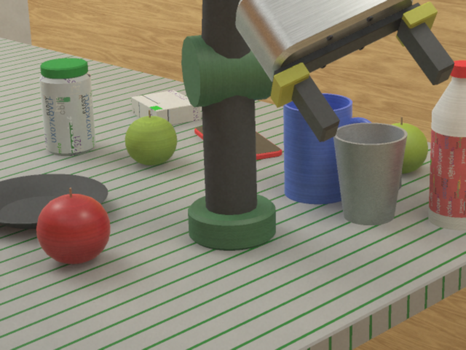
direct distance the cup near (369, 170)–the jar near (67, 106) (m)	0.47
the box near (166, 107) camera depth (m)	1.62
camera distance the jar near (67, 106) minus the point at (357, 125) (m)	0.21
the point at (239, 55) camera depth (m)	1.12
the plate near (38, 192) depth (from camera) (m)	1.35
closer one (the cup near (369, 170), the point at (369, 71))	cup near (369, 170)
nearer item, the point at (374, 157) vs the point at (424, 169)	point at (374, 157)
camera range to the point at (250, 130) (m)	1.16
